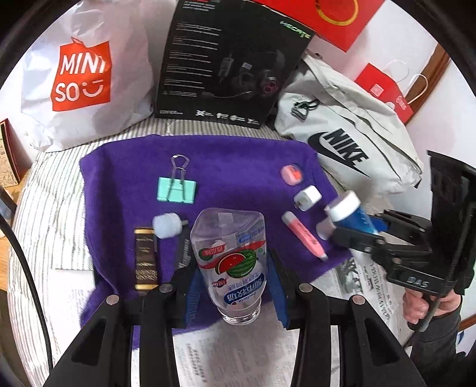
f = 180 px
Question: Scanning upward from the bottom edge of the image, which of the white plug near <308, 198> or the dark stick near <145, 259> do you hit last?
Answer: The white plug.

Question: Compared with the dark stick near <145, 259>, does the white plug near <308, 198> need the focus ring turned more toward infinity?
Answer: Yes.

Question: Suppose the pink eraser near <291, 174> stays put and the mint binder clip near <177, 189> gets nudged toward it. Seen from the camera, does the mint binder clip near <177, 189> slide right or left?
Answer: Right.

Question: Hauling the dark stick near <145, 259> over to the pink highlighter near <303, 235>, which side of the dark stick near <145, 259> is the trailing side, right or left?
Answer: Left.

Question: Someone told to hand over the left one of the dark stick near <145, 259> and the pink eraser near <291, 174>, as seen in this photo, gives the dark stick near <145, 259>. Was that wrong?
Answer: No.

